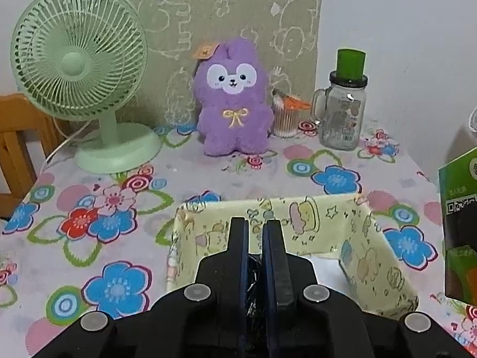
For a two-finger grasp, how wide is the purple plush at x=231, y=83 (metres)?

I'd estimate 0.123 m.

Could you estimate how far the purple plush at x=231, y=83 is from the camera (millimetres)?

Looks like 586 mm.

